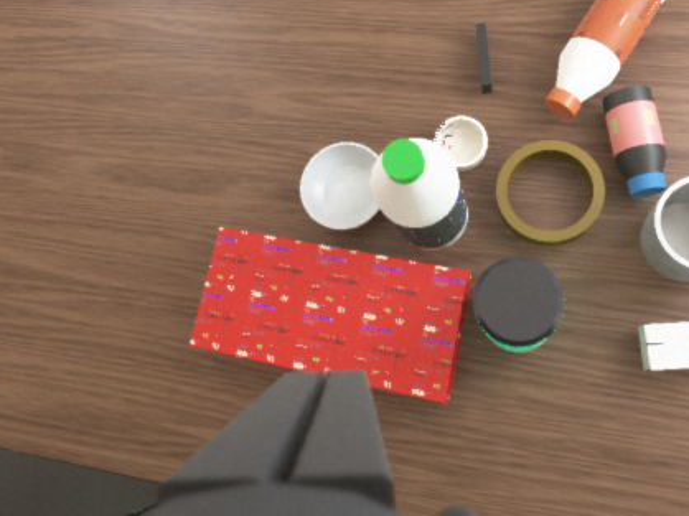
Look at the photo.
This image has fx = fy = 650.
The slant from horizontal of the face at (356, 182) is 0°.
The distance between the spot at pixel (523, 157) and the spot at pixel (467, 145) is 6 cm.
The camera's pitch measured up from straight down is 17°.
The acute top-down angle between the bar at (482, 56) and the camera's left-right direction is 88°.
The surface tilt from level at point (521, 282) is 0°.
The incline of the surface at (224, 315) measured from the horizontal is 0°.
